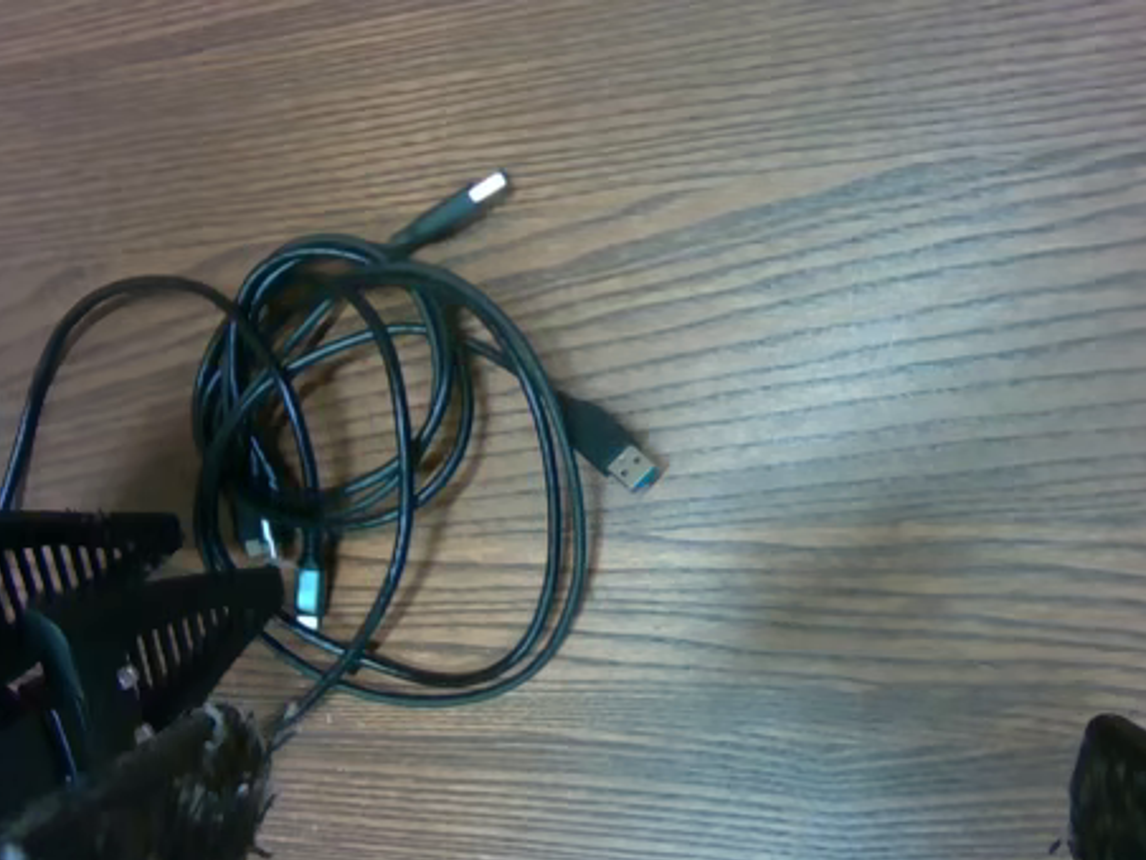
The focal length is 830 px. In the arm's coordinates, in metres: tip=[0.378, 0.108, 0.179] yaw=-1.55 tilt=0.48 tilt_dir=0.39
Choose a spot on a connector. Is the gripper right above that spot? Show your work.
Connector: at (444, 219)
Spot straight below the gripper: (786, 565)
Gap right in the image: about -0.126 m
Gap up in the image: about 0.124 m
Image right, in the arm's axes = (cos(yaw), sin(yaw)) = (cos(-1.55), sin(-1.55)) = (0.021, -1.000)
Image up, in the arm's axes = (-sin(yaw), cos(yaw)) = (1.000, 0.021)
Move = gap right * image right + gap up * image up = -0.126 * (0.021, -1.000) + 0.124 * (1.000, 0.021) = (0.121, 0.129) m
Goal = tip + move = (0.378, 0.108) + (0.121, 0.129) = (0.499, 0.237) m
Length of the move = sqrt(0.121^2 + 0.129^2) = 0.177 m
Lined up (within 0.02 m)? 0.177 >= 0.02, so no
